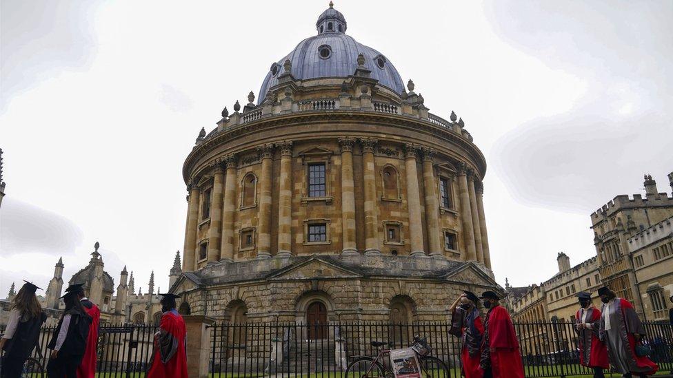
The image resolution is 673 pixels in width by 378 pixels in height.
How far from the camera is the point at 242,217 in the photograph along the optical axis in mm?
30469

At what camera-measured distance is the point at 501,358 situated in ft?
27.5

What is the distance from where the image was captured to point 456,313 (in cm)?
956

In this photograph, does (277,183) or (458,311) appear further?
(277,183)

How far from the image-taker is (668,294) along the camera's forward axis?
36594 millimetres

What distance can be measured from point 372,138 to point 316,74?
34.6 ft

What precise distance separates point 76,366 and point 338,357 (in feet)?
52.8

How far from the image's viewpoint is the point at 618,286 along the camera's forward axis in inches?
1730

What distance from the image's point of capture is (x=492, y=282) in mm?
30859

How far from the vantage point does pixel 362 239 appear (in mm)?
28219

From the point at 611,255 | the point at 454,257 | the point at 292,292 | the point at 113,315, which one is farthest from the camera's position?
the point at 113,315

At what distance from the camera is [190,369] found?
13133 millimetres

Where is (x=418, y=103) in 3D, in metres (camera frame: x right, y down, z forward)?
(5.80, -6.02, 33.59)

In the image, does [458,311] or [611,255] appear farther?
[611,255]

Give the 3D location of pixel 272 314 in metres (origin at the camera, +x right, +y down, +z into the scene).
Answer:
(-3.38, 6.66, 25.31)

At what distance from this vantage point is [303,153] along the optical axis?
30172 millimetres

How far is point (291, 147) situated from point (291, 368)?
44.1ft

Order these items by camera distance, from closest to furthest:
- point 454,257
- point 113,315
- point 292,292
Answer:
point 292,292 → point 454,257 → point 113,315

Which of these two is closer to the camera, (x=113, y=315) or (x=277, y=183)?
(x=277, y=183)

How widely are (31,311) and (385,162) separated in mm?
23612

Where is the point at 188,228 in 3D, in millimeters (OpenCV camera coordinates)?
(-10885, 2893, 35125)

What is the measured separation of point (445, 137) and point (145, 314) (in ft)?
208

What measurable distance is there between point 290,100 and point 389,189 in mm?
8614
